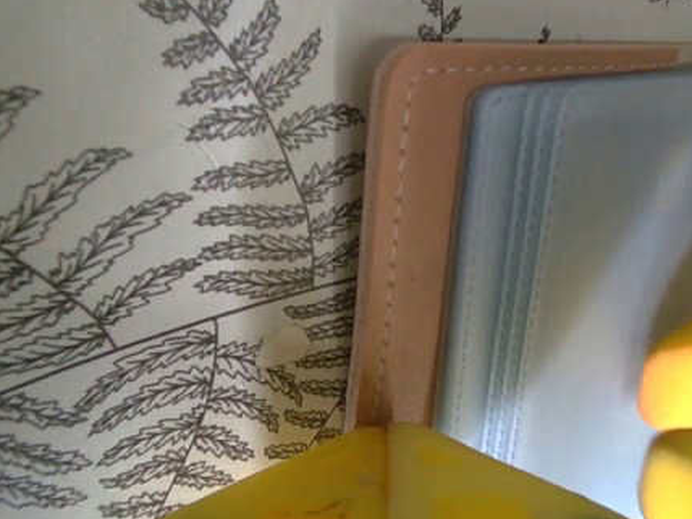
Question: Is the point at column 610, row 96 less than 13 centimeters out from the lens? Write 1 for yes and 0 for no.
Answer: 1

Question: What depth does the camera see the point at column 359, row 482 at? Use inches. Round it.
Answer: 3 inches

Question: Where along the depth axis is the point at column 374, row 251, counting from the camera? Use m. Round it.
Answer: 0.08 meters

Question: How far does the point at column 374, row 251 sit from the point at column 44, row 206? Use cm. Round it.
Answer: 4 centimeters

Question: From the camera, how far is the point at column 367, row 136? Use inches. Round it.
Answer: 3 inches

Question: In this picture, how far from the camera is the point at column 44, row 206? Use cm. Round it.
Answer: 6 centimeters

